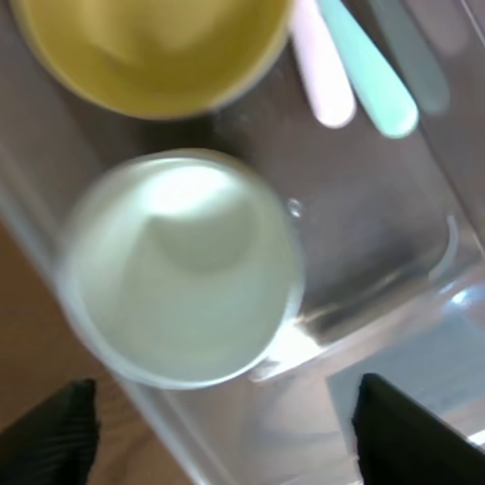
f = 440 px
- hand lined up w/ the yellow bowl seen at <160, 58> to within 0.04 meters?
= no
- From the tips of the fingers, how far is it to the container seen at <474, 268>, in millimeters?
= 216
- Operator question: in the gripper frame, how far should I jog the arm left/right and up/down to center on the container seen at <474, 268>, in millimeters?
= right 149 and down 51
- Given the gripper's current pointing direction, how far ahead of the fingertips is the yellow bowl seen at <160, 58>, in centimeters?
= 17.2
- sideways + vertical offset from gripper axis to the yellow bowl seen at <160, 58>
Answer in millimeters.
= left 28 and up 59
